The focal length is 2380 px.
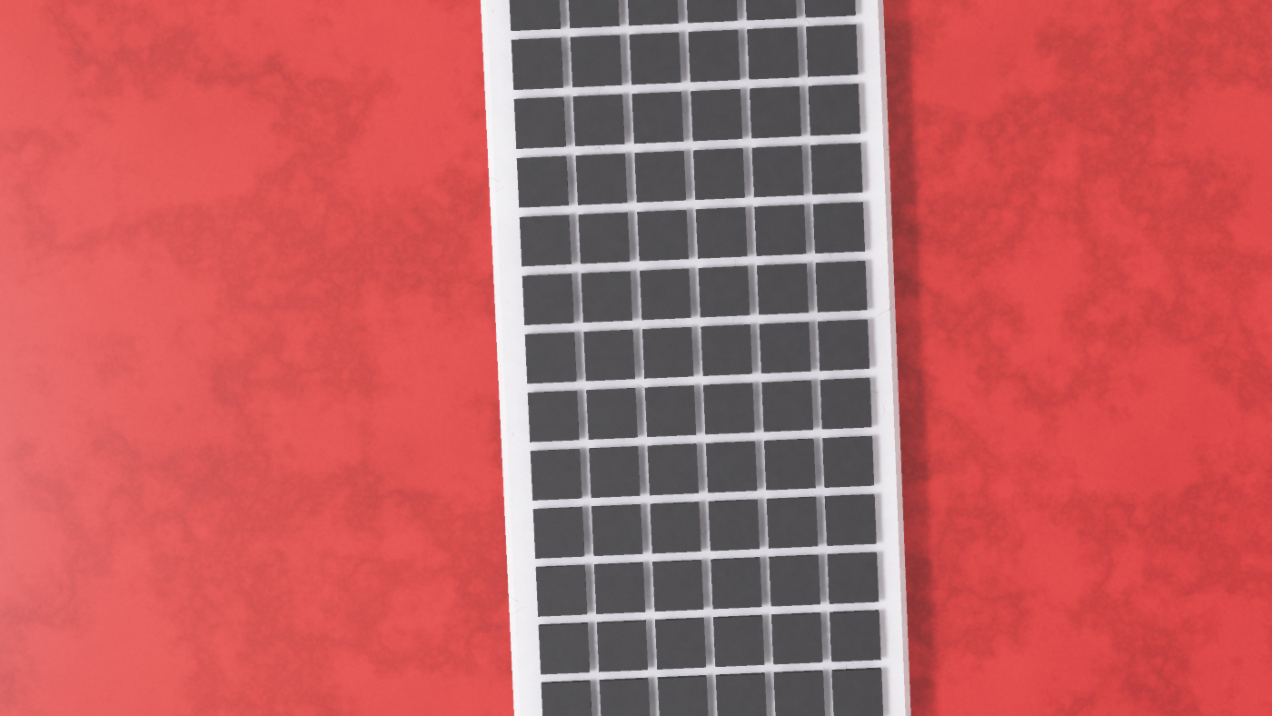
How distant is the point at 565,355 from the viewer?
0.77 meters

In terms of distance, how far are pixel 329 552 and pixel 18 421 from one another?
0.11 m

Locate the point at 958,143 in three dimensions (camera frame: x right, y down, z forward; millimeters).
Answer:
(106, -71, 784)

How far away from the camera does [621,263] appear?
773 millimetres

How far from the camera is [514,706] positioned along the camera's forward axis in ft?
2.56

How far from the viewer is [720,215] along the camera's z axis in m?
0.77

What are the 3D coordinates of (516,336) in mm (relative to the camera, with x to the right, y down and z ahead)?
(-39, -7, 774)

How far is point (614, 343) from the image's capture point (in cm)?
77.1

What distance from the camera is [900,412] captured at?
789 mm

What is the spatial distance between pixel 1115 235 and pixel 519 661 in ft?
0.79

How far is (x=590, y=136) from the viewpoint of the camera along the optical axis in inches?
30.23

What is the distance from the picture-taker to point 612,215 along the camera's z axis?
0.77 meters

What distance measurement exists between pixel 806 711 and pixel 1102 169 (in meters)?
0.20

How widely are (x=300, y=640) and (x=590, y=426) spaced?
122mm

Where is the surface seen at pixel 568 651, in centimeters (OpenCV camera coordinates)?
(-2.2, 9.5, 77.6)

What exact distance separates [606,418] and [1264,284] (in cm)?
22.2

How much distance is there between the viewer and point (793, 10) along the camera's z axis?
2.512ft

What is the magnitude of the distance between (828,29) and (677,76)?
0.167 feet
